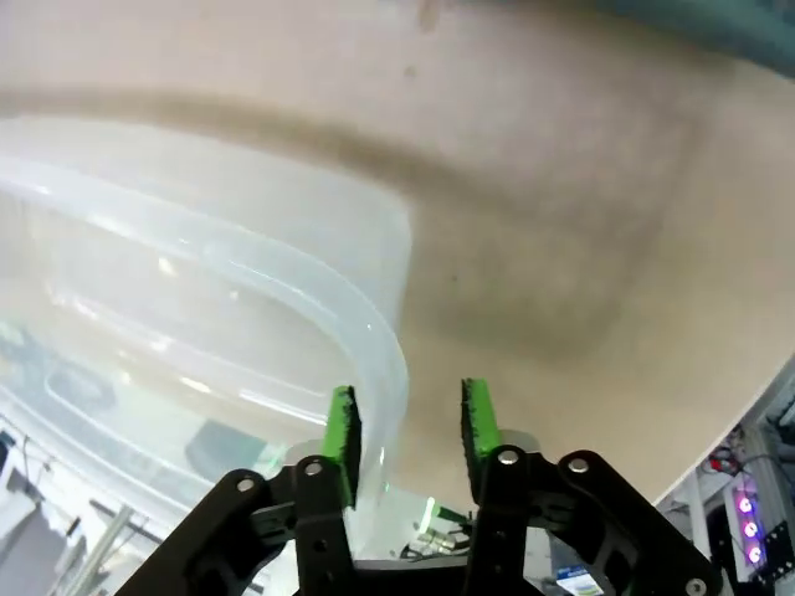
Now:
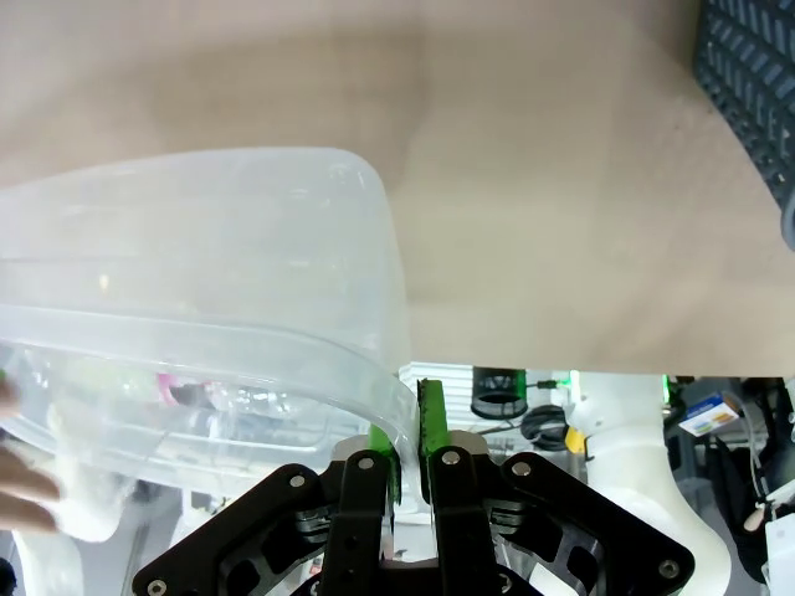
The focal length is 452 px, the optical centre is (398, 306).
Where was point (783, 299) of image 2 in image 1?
[525, 382]
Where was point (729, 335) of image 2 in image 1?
[431, 430]
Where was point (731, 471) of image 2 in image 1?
out of view
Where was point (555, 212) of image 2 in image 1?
[108, 149]
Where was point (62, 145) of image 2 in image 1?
out of view
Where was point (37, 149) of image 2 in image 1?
out of view
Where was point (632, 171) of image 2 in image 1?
[165, 86]
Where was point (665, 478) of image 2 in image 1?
out of view
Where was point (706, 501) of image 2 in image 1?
out of view
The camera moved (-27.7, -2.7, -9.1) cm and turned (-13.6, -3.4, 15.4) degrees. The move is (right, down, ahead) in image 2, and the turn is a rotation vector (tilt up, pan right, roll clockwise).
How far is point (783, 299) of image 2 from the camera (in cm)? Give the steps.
Same point in image 1: (525, 382)
Lens distortion: too large to triangulate
Depth by eye ≈ 30.7 cm
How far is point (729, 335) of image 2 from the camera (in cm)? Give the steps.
Same point in image 1: (431, 430)
Lens distortion: too large to triangulate
Depth by eye ≈ 35.5 cm
